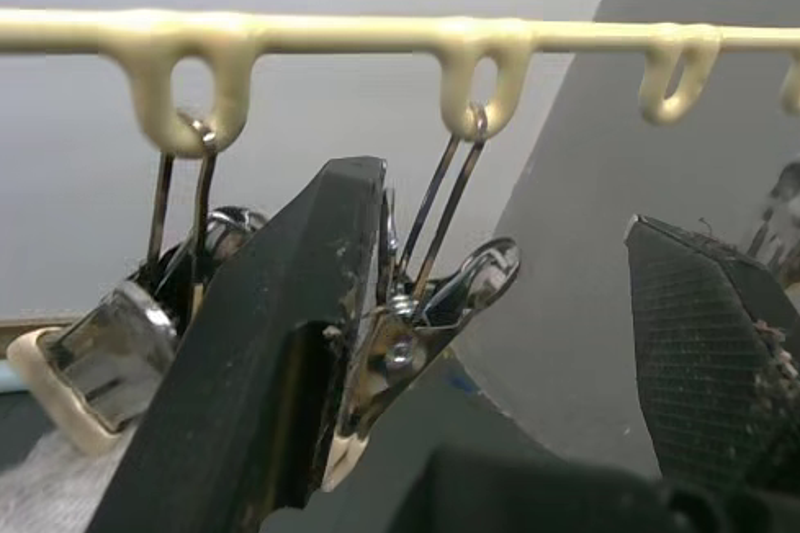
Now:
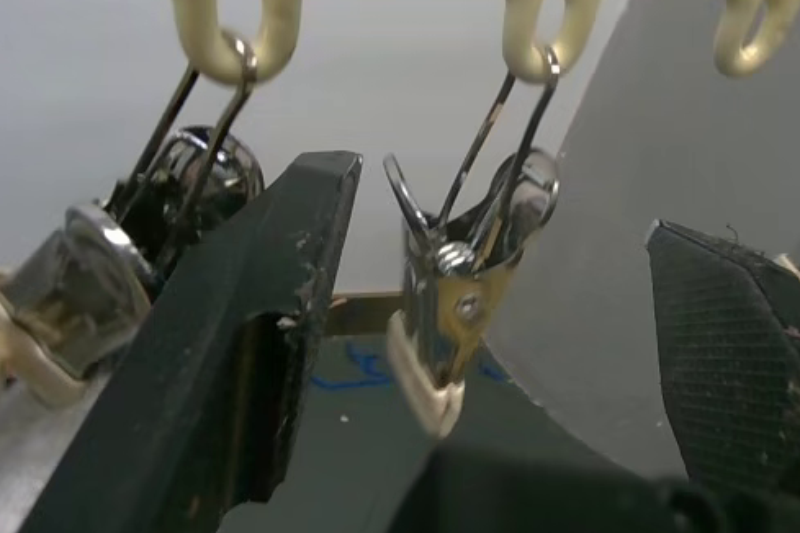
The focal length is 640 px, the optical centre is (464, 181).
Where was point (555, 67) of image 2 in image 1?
moved
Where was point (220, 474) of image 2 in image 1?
on the gripper
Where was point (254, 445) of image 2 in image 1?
on the gripper
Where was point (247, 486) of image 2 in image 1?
on the gripper
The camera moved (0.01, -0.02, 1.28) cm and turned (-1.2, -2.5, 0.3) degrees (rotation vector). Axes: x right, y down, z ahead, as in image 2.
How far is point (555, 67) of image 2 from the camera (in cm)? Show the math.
Same point in image 1: it moved, so can't triangulate
Depth ≈ 12.3 cm
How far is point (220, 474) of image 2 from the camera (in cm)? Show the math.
Same point in image 1: it moves with the camera, so can't triangulate
Depth ≈ 6.3 cm
